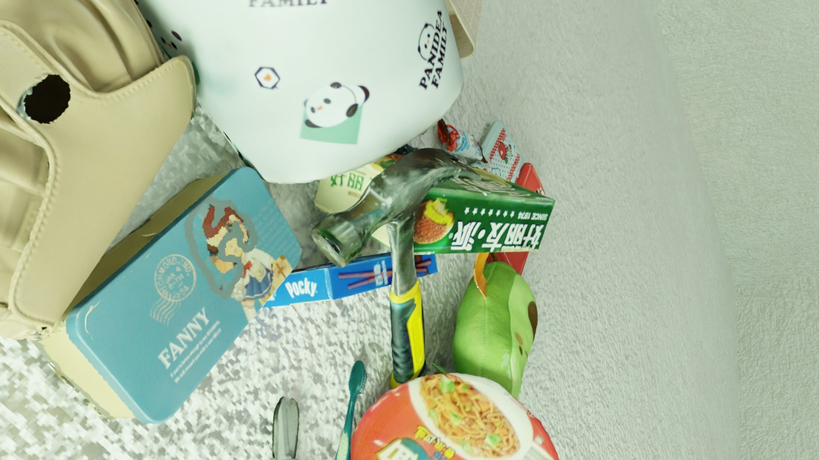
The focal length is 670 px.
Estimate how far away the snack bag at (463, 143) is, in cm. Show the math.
Opposite edges: (436, 129), (484, 158)
Actual span parallel to the image plane ≈ 7.0 cm
Apparent span = √((484 − 436)² + (158 − 129)²) = 56 px
Distance = focal length × actual span ÷ apparent span = 670 × 7.0 ÷ 56 = 83.8 cm
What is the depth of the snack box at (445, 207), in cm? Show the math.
Opposite edges: (317, 189), (545, 229)
Actual span parallel to the image plane ≈ 22.6 cm
Apparent span = √((545 − 317)² + (229 − 189)²) = 231 px
Distance = focal length × actual span ÷ apparent span = 670 × 22.6 ÷ 231 = 65.5 cm
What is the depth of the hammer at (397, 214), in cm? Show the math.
Opposite edges: (456, 158), (391, 385)
Actual span parallel to the image plane ≈ 18.9 cm
Apparent span = √((456 − 391)² + (385 − 158)²) = 236 px
Distance = focal length × actual span ÷ apparent span = 670 × 18.9 ÷ 236 = 53.7 cm
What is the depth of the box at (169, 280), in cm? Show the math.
Opposite edges: (263, 181), (87, 397)
Actual span parallel to the image plane ≈ 17.8 cm
Apparent span = √((263 − 87)² + (397 − 181)²) = 279 px
Distance = focal length × actual span ÷ apparent span = 670 × 17.8 ÷ 279 = 42.7 cm
